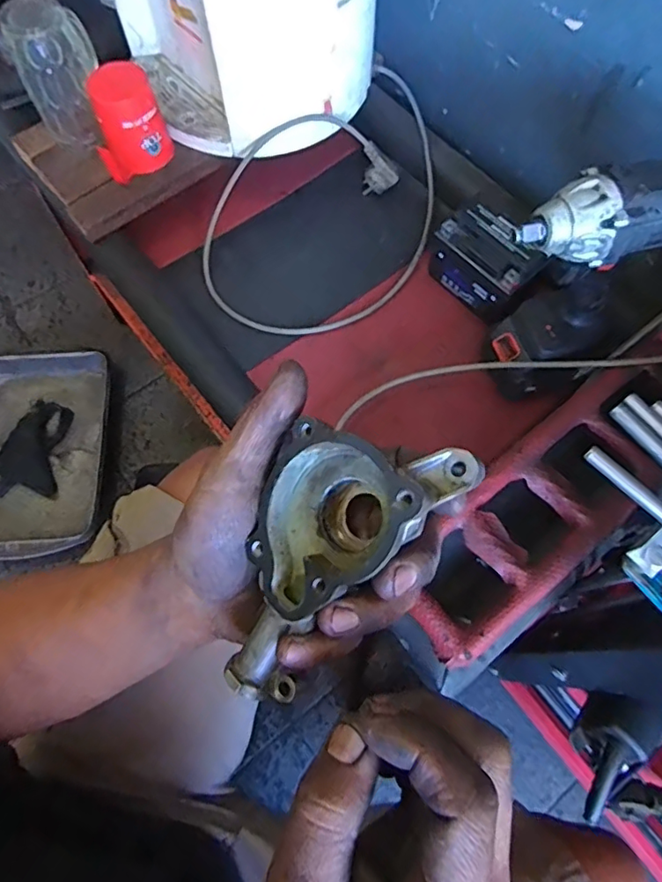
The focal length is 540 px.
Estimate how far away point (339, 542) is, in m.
0.222
